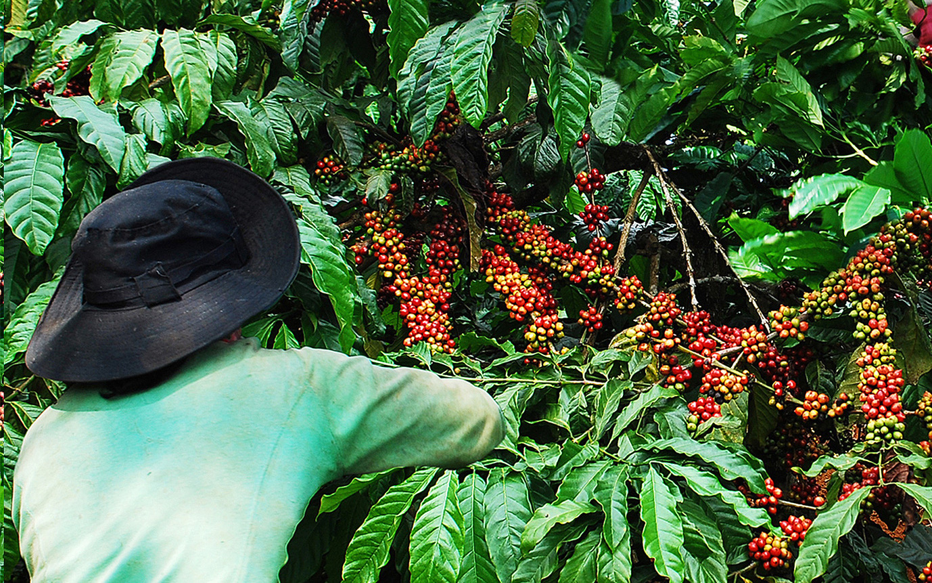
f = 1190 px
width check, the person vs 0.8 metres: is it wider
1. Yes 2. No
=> 2
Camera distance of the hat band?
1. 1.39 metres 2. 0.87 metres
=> 1
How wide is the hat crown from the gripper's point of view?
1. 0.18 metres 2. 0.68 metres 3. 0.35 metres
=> 1
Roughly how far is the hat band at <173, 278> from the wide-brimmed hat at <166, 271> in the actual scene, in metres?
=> 0.01 metres
